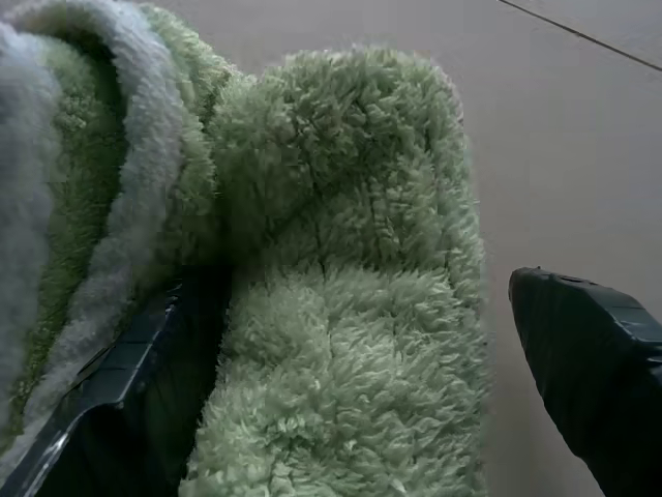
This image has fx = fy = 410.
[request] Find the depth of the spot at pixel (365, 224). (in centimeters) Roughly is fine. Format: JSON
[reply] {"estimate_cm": 8}
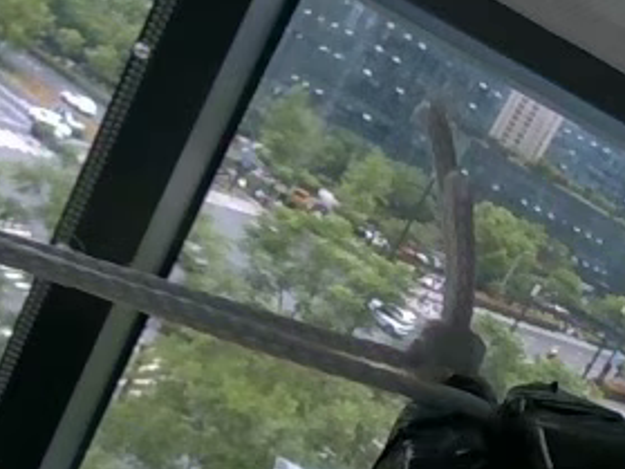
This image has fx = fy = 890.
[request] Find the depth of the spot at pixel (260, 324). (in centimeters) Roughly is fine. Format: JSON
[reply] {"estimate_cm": 10}
